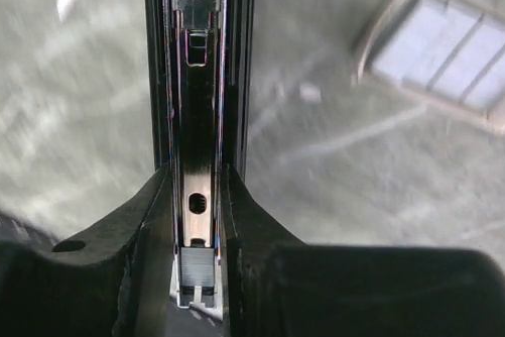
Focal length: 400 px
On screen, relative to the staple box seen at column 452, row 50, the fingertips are lower.
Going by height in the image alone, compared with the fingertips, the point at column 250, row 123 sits higher.
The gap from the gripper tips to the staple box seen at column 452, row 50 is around 4 in.
